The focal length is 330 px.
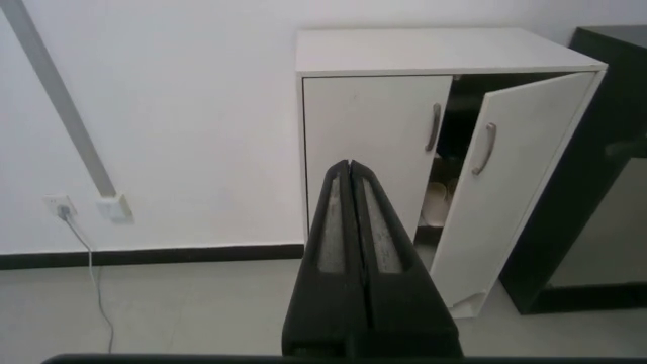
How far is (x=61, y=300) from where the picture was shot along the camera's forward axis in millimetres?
968

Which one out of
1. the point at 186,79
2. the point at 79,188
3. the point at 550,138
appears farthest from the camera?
the point at 79,188

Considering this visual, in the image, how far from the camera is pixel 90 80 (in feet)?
2.32

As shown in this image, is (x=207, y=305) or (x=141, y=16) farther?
(x=207, y=305)

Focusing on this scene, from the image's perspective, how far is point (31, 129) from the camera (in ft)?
2.51

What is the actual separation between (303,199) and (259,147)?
28.6 cm

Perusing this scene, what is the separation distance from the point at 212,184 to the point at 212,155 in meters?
0.09

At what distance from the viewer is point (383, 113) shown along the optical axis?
516 millimetres

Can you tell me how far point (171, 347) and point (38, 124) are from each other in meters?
0.62

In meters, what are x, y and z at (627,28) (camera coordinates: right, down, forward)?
(0.630, -0.324, 0.678)

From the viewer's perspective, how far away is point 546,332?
91.0cm

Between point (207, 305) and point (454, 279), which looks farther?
point (207, 305)

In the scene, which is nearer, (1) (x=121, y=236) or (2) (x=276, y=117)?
(2) (x=276, y=117)

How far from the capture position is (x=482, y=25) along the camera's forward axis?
27.00 inches

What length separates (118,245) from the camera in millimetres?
1008

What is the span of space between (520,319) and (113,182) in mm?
1178

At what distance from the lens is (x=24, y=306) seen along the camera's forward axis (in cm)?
95.6

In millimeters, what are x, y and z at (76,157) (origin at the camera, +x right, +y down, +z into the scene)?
(-604, -72, 814)

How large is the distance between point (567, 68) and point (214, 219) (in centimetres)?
87.4

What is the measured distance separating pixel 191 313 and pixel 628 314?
1.25m

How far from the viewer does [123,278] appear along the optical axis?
101.5 centimetres

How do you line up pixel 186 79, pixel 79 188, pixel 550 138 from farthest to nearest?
1. pixel 79 188
2. pixel 186 79
3. pixel 550 138

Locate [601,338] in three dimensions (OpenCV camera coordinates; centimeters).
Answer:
(76.8, 41.7, 90.1)
